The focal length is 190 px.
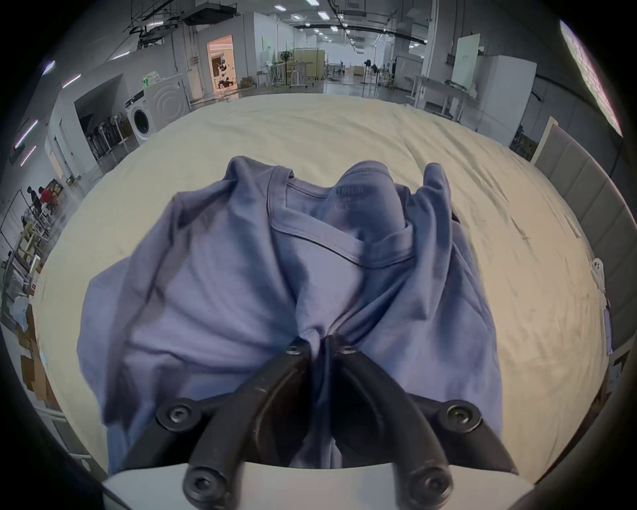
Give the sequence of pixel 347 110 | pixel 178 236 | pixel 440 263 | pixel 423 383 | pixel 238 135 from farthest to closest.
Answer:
pixel 347 110 → pixel 238 135 → pixel 178 236 → pixel 440 263 → pixel 423 383

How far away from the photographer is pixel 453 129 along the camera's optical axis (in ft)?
1.528

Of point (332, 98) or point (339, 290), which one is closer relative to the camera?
point (339, 290)

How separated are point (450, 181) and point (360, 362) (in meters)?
0.288

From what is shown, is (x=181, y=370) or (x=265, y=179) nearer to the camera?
(x=181, y=370)

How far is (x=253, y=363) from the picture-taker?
10.1 cm

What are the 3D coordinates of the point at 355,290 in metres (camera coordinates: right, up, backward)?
(0.023, -0.022, -0.119)

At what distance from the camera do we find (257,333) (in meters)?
0.109

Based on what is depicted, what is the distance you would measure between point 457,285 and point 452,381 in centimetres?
7.6

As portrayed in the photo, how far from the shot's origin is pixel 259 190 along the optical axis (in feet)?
0.500

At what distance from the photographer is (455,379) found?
94mm

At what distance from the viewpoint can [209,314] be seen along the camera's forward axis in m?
0.111

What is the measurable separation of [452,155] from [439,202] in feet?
0.981

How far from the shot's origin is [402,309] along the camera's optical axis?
103 mm

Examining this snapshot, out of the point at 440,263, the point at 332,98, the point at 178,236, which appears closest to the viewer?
the point at 440,263

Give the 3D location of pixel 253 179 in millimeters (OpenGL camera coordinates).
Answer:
(-59, 70, -157)

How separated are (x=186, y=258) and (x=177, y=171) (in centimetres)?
21.5

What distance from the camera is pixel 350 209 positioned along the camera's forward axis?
14.2cm

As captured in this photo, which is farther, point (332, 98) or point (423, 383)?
point (332, 98)

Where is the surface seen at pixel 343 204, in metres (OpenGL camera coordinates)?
(0.019, 0.040, -0.144)

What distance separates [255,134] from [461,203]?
1.192 ft

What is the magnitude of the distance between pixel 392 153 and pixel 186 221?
0.977ft

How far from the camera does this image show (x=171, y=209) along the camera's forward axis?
0.146 meters
